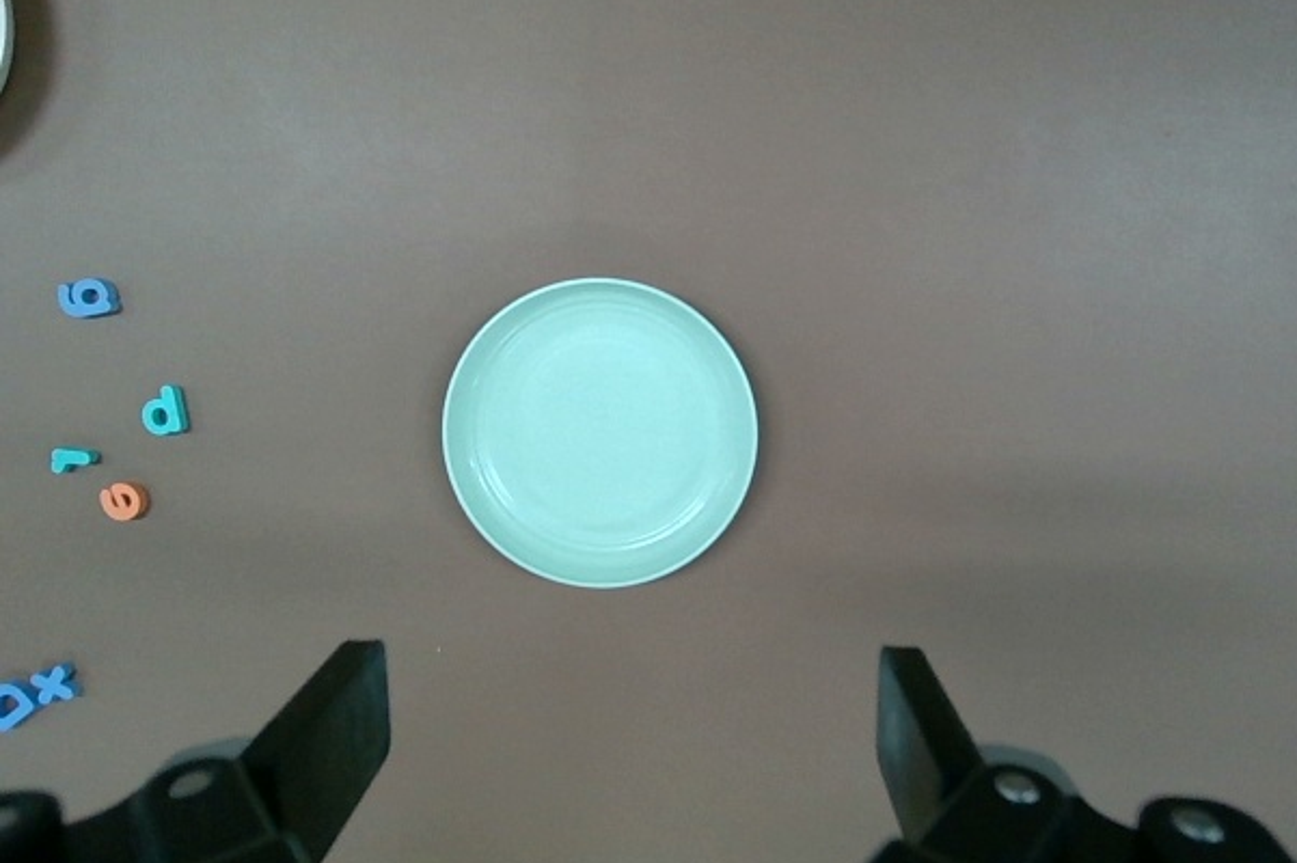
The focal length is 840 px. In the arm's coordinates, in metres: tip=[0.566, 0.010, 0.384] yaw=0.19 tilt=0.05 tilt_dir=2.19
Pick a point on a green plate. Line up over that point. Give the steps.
Green plate: at (601, 434)
Spot straight below the gripper: (686, 411)
Gap right in the image ≈ -0.057 m
Gap up in the image ≈ -0.015 m
Image right, in the arm's axes = (cos(yaw), sin(yaw)) = (cos(0.19), sin(0.19)) = (0.982, 0.189)
Image up, in the arm's axes = (-sin(yaw), cos(yaw)) = (-0.189, 0.982)
Move = gap right × image right + gap up × image up = -0.057 × (0.982, 0.189) + (-0.015) × (-0.189, 0.982) = (-0.053, -0.026) m
New position = tip + move = (0.566, 0.010) + (-0.053, -0.026) = (0.513, -0.016) m
Length of the move = √((-0.053)² + (-0.026)²) = 0.059 m
Lined up before the move (within 0.02 m)? 0.059 ≥ 0.02, so no
